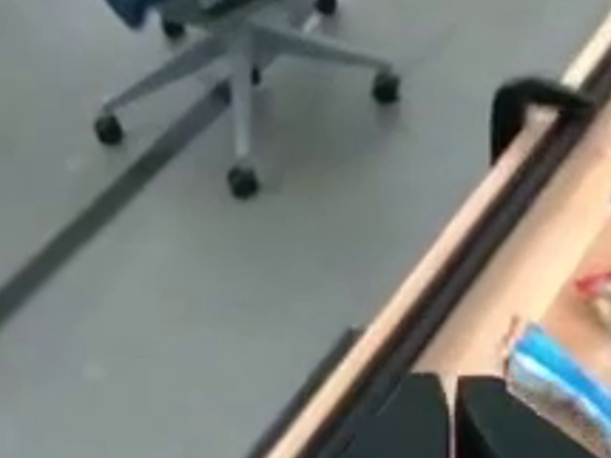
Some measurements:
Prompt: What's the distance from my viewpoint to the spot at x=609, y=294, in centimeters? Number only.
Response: 58

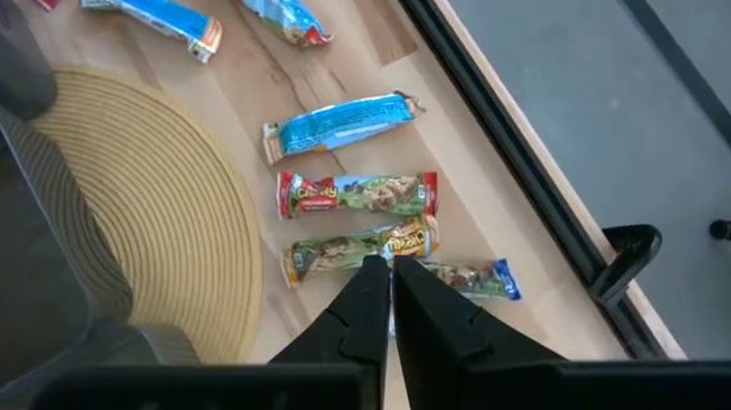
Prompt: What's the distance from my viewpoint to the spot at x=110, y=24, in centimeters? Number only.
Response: 37

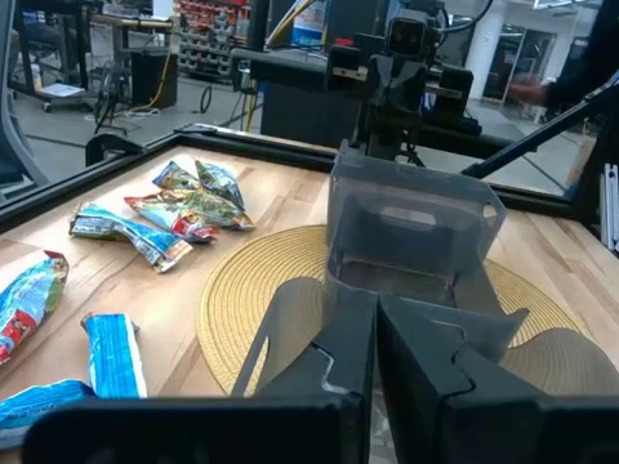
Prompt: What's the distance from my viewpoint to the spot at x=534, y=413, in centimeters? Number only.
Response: 3

